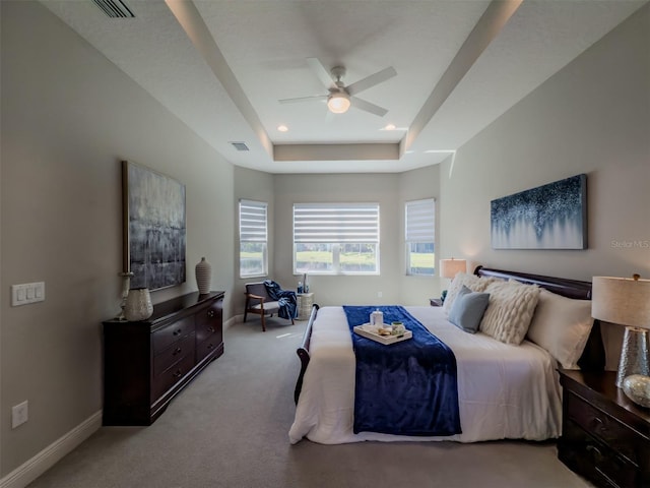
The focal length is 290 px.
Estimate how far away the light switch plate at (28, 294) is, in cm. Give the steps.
Edges: (11, 295), (45, 291)
True size ≈ 20.9 cm
Size in pixels = sqrt((45 - 11)^2 + (295 - 291)^2) = 34 px
Distance from the camera = focal length * true size / size in pixels = 290 * 20.9 / 34 = 178.3 cm
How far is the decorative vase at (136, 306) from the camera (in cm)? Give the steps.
Edges: (138, 288), (138, 320)
True size ≈ 26.2 cm
Size in pixels = 320 - 288 = 32 px
Distance from the camera = focal length * true size / size in pixels = 290 * 26.2 / 32 = 237.4 cm
